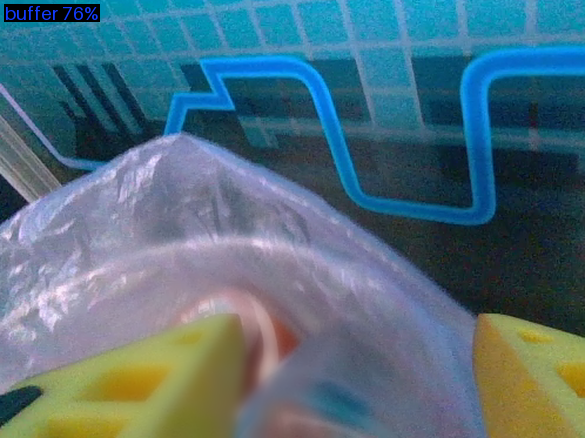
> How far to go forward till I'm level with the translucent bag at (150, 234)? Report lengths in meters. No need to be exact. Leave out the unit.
0.11
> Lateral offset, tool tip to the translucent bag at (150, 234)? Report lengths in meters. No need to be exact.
0.09 left
